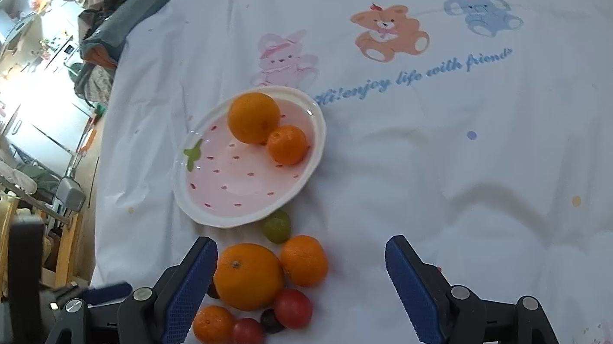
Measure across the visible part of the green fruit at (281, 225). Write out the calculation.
Actual span: about 2.8 cm
Edges: (266, 236), (290, 219)
Apparent span = sqrt((290 - 266)^2 + (236 - 219)^2) = 29 px
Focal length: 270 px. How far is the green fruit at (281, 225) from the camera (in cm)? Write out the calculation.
Distance from the camera = focal length * actual span / apparent span = 270 * 2.8 / 29 = 26.1 cm
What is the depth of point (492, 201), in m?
0.19
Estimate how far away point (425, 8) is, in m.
0.32
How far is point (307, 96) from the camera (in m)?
0.31
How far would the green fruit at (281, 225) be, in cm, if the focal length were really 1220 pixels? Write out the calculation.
Distance from the camera = focal length * actual span / apparent span = 1220 * 2.8 / 29 = 117.8 cm
